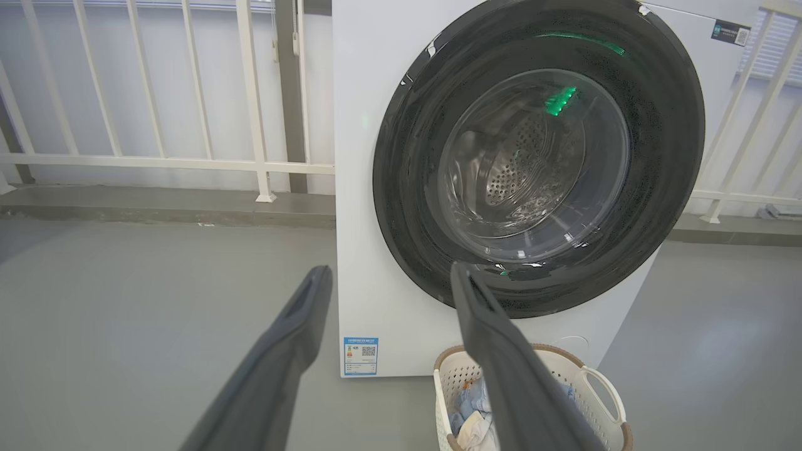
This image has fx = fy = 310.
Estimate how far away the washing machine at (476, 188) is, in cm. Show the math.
True size ≈ 50.2 cm
Edge pixels: (336, 188), (692, 188)
Apparent size = 692 - 336 = 356 px
Distance = focal length × true size / apparent size = 310 × 50.2 / 356 = 43.7 cm
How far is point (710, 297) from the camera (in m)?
0.95
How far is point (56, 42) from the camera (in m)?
0.94
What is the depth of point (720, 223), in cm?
130.6
